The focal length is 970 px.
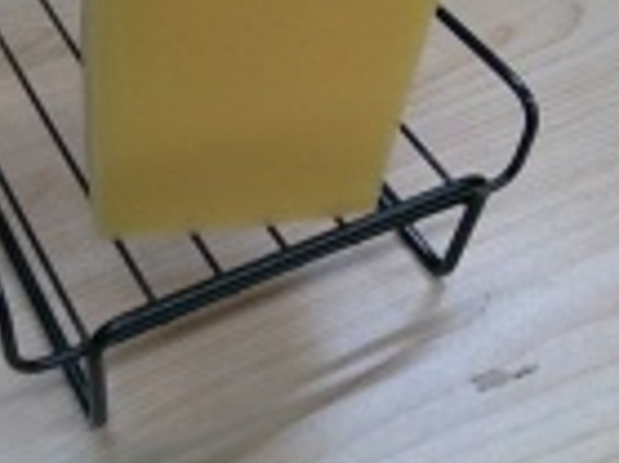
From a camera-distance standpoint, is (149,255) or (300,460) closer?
(300,460)

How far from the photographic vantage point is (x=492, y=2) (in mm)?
367

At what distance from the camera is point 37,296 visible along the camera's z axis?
0.821 feet

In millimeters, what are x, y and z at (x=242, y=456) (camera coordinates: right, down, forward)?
(-17, 55, 237)

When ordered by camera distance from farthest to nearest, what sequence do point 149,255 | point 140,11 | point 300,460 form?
point 149,255 > point 300,460 > point 140,11

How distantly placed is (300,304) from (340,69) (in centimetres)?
8.6

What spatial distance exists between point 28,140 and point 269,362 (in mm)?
103

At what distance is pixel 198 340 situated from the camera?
25.5cm

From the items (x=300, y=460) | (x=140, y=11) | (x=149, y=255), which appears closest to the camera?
(x=140, y=11)

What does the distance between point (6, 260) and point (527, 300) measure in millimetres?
146

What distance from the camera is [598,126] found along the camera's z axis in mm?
332

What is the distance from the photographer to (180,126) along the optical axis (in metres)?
0.202

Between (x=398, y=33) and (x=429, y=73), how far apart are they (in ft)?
0.468

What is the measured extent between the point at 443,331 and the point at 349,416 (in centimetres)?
3.9

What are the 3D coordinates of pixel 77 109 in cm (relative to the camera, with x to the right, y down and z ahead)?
(-7.4, -3.9, 30.0)

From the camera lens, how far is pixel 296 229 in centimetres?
28.3

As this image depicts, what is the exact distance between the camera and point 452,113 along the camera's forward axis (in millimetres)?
326

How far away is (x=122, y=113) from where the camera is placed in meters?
0.195

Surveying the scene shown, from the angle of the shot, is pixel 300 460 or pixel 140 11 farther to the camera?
pixel 300 460

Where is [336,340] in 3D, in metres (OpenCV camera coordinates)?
(0.006, 0.029, 0.262)

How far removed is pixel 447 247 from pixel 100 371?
0.352ft

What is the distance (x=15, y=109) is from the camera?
296mm
